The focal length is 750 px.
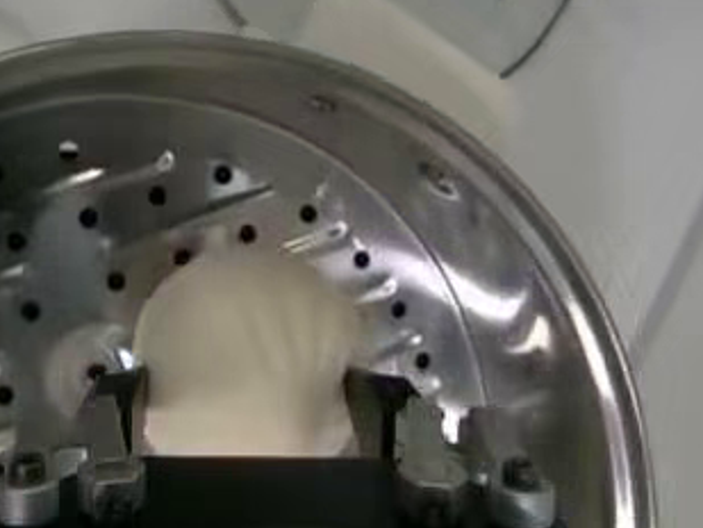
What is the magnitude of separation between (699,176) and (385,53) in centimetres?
25.4

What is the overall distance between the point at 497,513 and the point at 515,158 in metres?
0.351

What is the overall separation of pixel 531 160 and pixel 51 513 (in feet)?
1.319

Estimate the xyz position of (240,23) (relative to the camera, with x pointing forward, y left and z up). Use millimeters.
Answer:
(393, 60, 130)

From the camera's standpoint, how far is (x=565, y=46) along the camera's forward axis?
0.494m

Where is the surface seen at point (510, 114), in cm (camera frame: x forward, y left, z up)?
(47.8, -9.5, 9.2)

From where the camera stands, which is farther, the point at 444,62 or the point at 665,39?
the point at 665,39

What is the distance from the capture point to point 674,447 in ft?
1.605

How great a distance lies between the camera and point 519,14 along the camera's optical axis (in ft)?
1.557

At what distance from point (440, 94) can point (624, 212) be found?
0.160 m

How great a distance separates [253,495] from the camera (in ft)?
0.503

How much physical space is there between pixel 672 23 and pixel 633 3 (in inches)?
1.38

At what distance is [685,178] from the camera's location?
0.549 metres

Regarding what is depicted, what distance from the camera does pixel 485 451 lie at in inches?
6.75

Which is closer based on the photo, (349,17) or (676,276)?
(349,17)

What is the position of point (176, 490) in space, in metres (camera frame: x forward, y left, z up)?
(0.152, 0.036, -0.046)

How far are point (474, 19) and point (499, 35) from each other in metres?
0.020

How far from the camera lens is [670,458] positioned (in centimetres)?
48.8

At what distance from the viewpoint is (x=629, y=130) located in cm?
52.3

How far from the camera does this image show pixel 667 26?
53.3 centimetres
